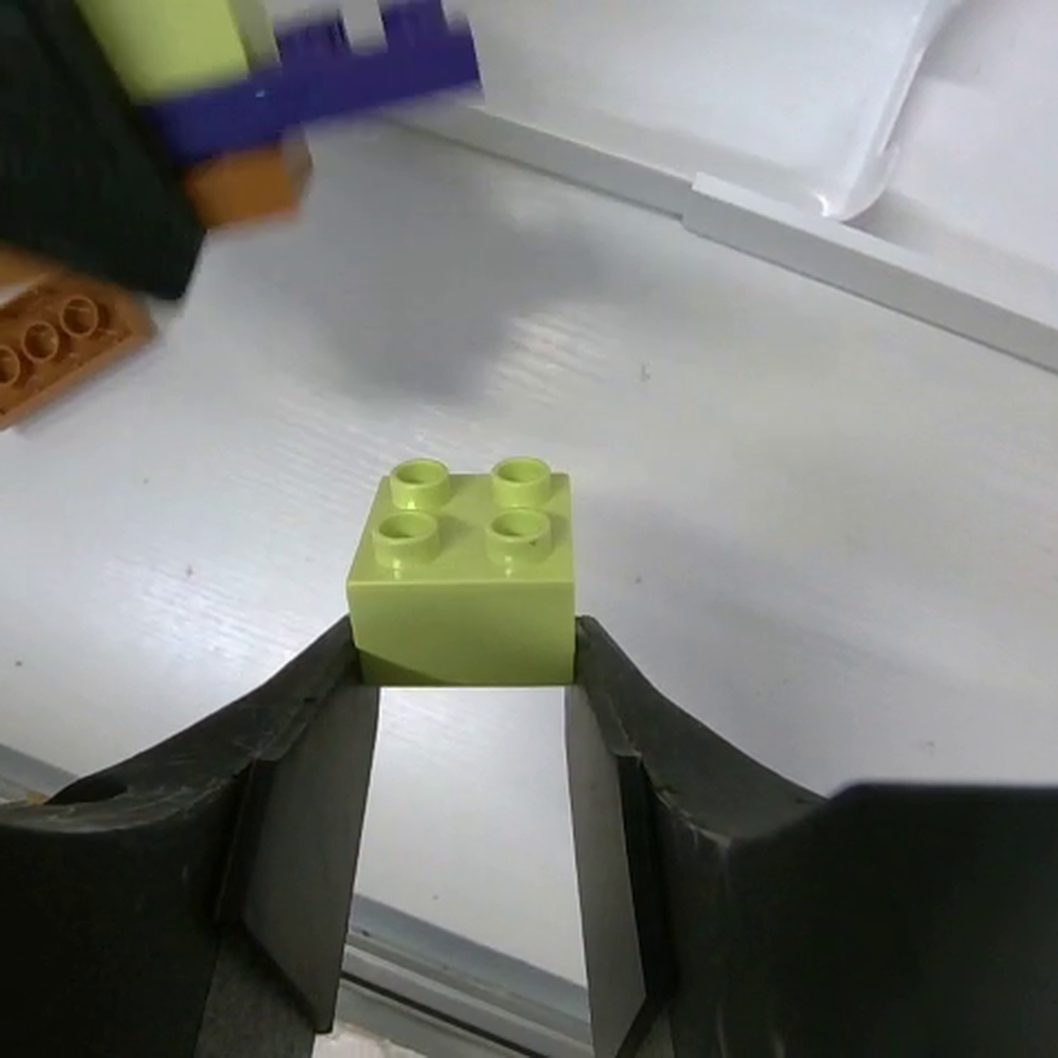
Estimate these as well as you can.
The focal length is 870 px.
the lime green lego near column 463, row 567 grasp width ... 3.1 centimeters
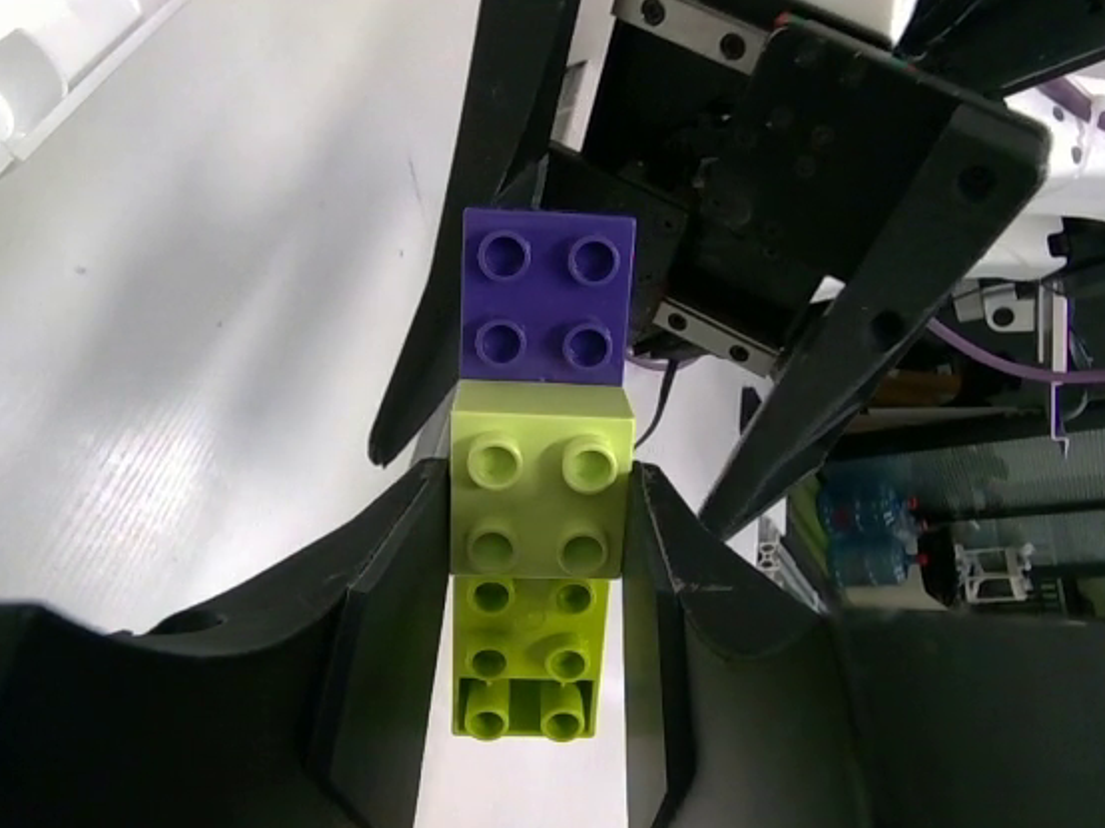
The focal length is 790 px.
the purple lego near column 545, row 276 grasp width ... 3.1 centimeters
